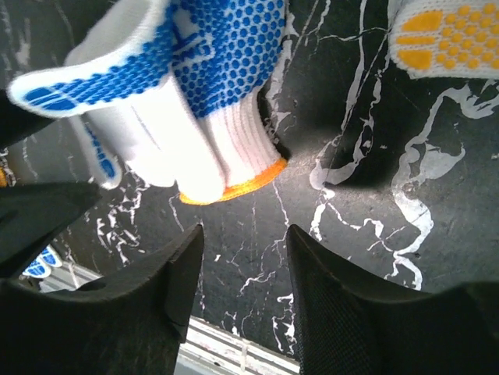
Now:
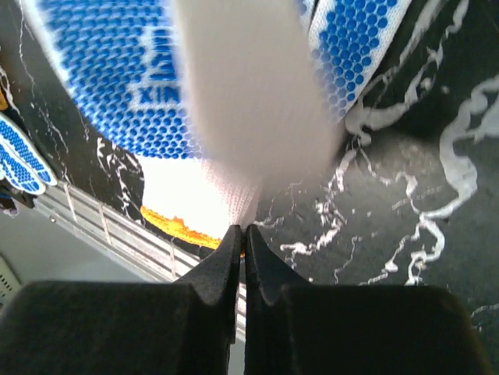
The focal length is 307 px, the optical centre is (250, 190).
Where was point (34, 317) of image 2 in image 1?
on the gripper
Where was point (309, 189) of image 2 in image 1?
hidden
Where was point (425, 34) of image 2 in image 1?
[355, 108]
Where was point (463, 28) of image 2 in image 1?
[382, 100]
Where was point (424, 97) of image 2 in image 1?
[368, 155]
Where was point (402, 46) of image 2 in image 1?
[341, 119]
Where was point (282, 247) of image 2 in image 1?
[279, 299]
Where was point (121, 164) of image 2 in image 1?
[120, 240]
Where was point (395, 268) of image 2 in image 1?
hidden
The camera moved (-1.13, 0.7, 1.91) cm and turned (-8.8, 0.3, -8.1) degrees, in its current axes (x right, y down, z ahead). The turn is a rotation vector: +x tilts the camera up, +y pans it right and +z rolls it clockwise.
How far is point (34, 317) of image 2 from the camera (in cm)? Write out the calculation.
In image 1: it moves with the camera, so can't triangulate
Depth ~ 3.0 cm
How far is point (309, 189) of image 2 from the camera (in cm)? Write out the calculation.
In image 1: hidden, so can't triangulate
Depth ~ 17.5 cm
